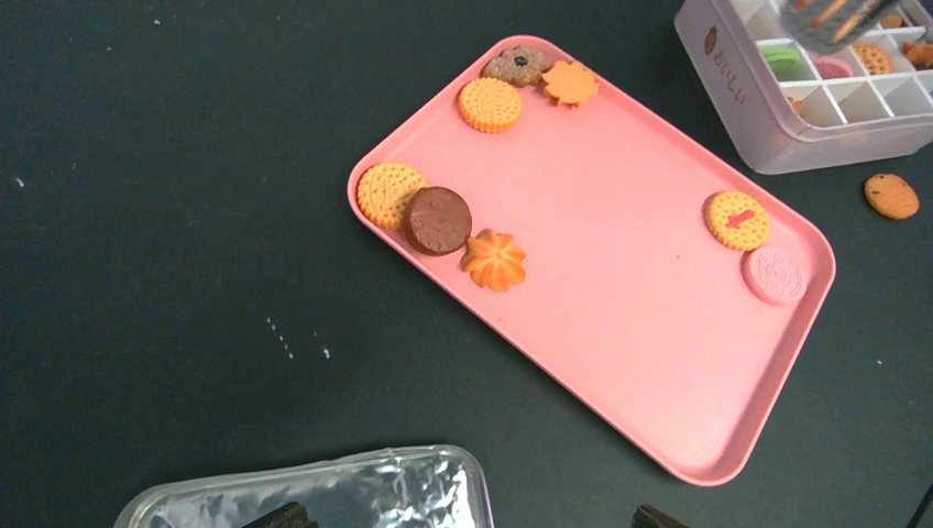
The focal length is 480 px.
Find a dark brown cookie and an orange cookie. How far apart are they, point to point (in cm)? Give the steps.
Dark brown cookie: pixel (438, 219), depth ≈ 30.1 cm
Orange cookie: pixel (571, 87), depth ≈ 37.0 cm
Difference in the image plane ≈ 14.7 cm
Depth difference = 37.0 − 30.1 = 6.9 cm
Total distance = √(difference in the image plane² + depth difference²) = √(14.7² + 6.9²) = 16.2 cm
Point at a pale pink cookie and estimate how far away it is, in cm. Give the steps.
Position in the image: (776, 279)
Edges: (750, 253), (797, 299)
Apparent size = √((797 − 750)² + (299 − 253)²) = 66 px
Real size ≈ 4.4 cm
Depth = focal length × real size ÷ apparent size = 480 × 4.4 ÷ 66 = 32.0 cm
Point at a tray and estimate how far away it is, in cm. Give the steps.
Position in the image: (633, 314)
Edges: (432, 99), (782, 382)
Apparent size = √((782 − 432)² + (382 − 99)²) = 450 px
Real size ≈ 30.7 cm
Depth = focal length × real size ÷ apparent size = 480 × 30.7 ÷ 450 = 32.7 cm
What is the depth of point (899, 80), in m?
0.374
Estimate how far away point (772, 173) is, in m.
0.379
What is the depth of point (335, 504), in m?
0.254
